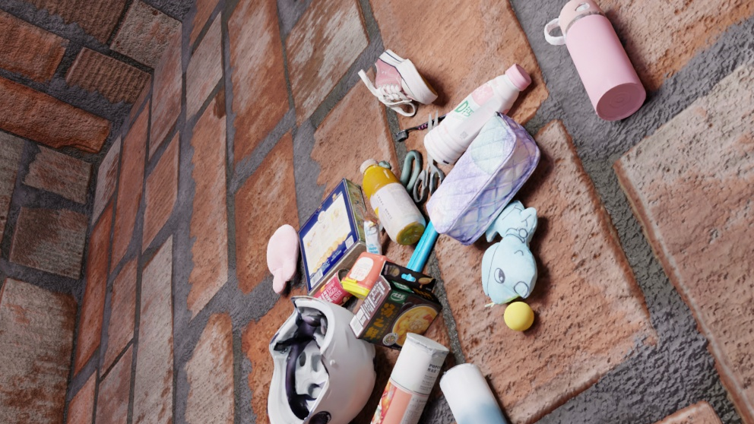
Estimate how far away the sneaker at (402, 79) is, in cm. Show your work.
Edge pixels: (385, 50), (428, 104)
Real size across the view ≈ 13.2 cm
Apparent size = sqrt((428 - 385)^2 + (104 - 50)^2) = 69 px
Focal length ≈ 700 px
Distance = focal length * real size / apparent size = 700 * 13.2 / 69 = 133.9 cm
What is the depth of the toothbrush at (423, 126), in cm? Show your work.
Edge pixels: (395, 140), (444, 114)
Real size across the view ≈ 10.2 cm
Apparent size = sqrt((444 - 395)^2 + (140 - 114)^2) = 55 px
Distance = focal length * real size / apparent size = 700 * 10.2 / 55 = 129.8 cm
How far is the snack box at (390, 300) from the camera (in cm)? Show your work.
Edge pixels: (420, 272), (377, 344)
Real size across the view ≈ 13.4 cm
Apparent size = sqrt((420 - 377)^2 + (344 - 272)^2) = 84 px
Distance = focal length * real size / apparent size = 700 * 13.4 / 84 = 111.7 cm
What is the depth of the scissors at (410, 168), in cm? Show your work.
Edge pixels: (420, 156), (389, 235)
Real size across the view ≈ 16.0 cm
Apparent size = sqrt((420 - 389)^2 + (235 - 156)^2) = 85 px
Distance = focal length * real size / apparent size = 700 * 16.0 / 85 = 131.8 cm
